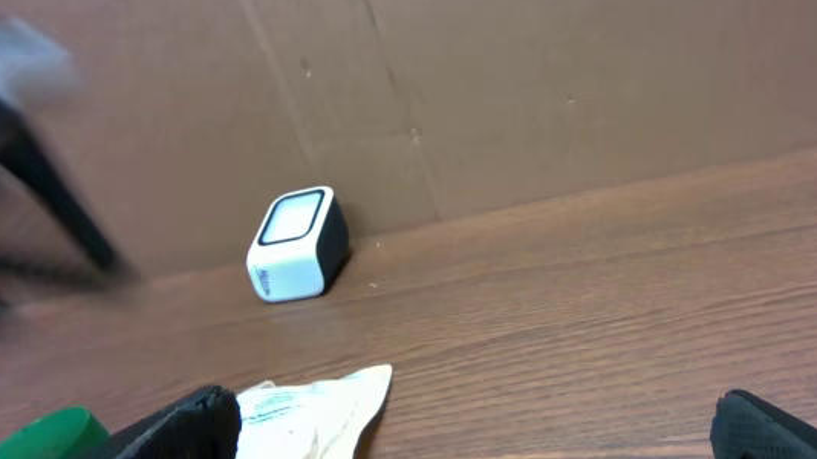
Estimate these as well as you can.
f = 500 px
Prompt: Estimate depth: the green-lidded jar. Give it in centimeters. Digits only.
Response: 30.0

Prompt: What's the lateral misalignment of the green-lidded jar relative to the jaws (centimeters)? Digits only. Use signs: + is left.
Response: 25.3

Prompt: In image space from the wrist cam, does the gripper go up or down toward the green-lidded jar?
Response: down

